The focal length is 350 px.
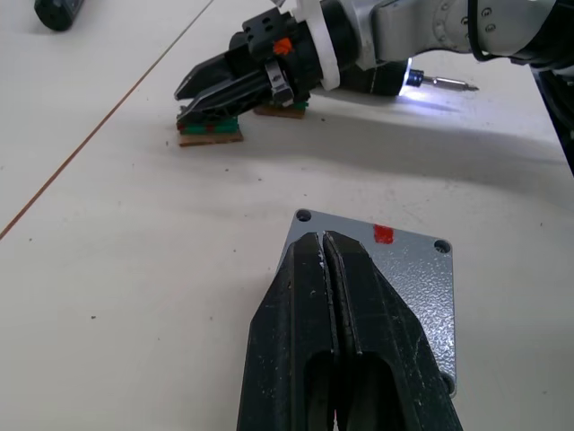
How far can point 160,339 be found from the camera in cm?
18.2

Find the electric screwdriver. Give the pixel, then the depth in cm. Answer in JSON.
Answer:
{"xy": [444, 84], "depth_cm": 33.5}

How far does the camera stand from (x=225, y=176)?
0.839 feet

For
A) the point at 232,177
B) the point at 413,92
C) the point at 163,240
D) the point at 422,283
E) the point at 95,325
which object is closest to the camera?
the point at 422,283

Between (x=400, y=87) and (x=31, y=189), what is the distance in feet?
1.020

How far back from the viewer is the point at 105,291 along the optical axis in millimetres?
198

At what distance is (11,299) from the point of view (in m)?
0.194

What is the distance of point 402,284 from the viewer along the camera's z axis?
0.139 metres

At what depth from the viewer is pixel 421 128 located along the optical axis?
0.980ft

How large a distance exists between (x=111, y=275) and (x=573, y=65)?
33.4 centimetres

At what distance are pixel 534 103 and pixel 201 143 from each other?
313 mm

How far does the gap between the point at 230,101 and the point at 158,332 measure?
167 mm

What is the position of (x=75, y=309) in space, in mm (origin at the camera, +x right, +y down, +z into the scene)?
(-117, 52, 191)

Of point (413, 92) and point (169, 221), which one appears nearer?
point (169, 221)

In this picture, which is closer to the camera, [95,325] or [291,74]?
[95,325]

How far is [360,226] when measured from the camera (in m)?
0.155

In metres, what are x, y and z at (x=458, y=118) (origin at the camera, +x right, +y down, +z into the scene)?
(0.152, -0.085, 0.310)

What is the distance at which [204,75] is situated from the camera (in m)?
0.272
